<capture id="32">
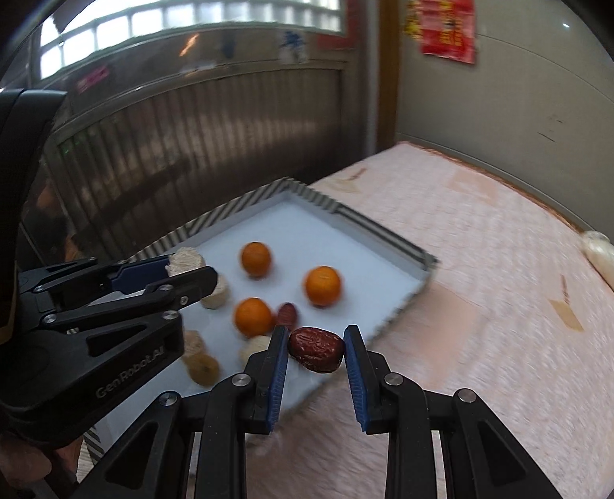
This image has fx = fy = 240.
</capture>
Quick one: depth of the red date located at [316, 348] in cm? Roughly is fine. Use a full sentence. The camera is separated from the red date located at [316, 348] by 10 cm.
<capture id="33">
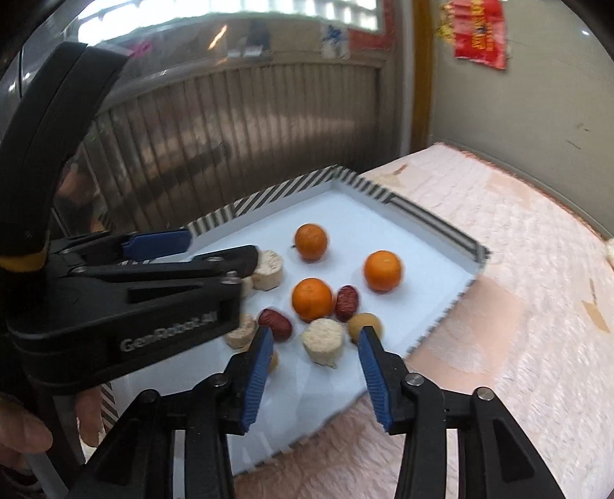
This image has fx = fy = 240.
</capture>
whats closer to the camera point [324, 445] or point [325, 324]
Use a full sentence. Between point [324, 445] and point [325, 324], the lens is nearest to point [324, 445].
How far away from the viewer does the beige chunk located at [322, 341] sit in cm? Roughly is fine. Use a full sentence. The estimated depth of the beige chunk located at [322, 341] from the camera is 15 cm.
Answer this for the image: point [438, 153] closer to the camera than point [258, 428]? no
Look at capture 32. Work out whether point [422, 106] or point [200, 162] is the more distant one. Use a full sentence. Out of point [422, 106] and point [200, 162], the one further from the camera is point [422, 106].
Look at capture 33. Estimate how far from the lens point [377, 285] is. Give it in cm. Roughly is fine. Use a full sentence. By my estimate, point [377, 285] is 19 cm from the camera.
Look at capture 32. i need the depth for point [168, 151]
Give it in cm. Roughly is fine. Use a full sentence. The photo places point [168, 151] at a depth of 32 cm.
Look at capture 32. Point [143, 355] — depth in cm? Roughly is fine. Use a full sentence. Along the camera's viewing axis, point [143, 355] is 6 cm out.
